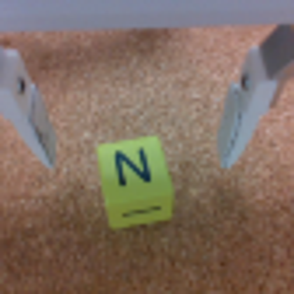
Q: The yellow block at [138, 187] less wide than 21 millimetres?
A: nope
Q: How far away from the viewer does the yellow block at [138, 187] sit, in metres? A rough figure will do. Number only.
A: 0.18
